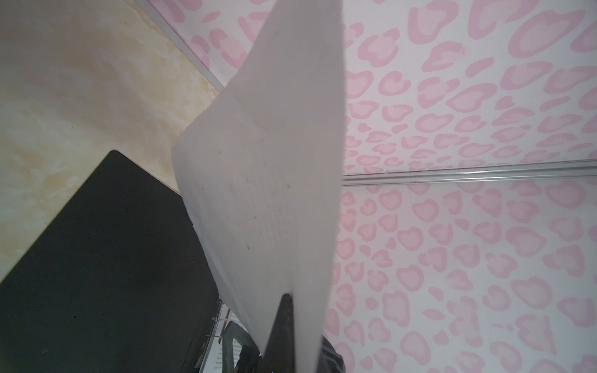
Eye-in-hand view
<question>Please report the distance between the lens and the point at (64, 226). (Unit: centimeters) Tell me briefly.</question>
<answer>The point at (64, 226) is at a depth of 21.0cm.</answer>
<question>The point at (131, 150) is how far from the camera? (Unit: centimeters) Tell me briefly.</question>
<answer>Along the camera's viewing axis, the point at (131, 150) is 27.0cm out.</answer>
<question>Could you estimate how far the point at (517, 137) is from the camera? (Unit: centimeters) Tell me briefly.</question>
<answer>From where the picture was taken, the point at (517, 137) is about 49.0cm away.</answer>
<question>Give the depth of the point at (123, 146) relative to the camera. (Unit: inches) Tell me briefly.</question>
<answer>In this image, the depth of the point at (123, 146) is roughly 10.3in.</answer>
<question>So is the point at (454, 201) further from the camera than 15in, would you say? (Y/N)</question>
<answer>Y</answer>
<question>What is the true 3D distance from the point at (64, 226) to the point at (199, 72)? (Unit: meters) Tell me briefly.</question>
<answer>The distance of the point at (64, 226) from the point at (199, 72) is about 0.287m.</answer>
